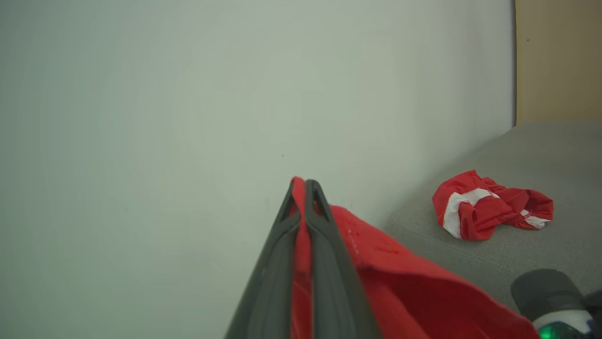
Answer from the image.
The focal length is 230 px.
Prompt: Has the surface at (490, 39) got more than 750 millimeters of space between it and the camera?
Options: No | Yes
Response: Yes

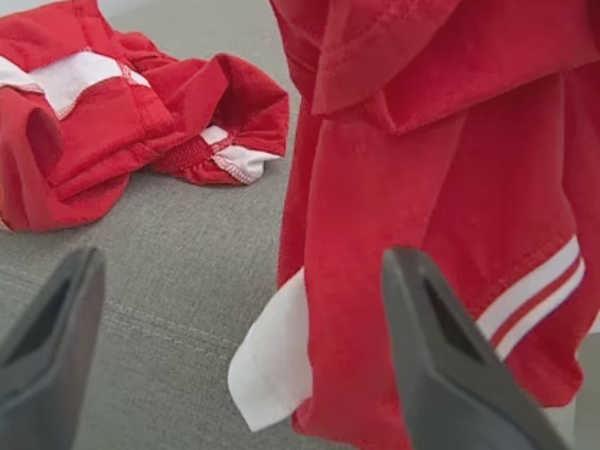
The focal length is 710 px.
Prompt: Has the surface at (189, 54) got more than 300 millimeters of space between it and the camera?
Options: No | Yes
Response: Yes

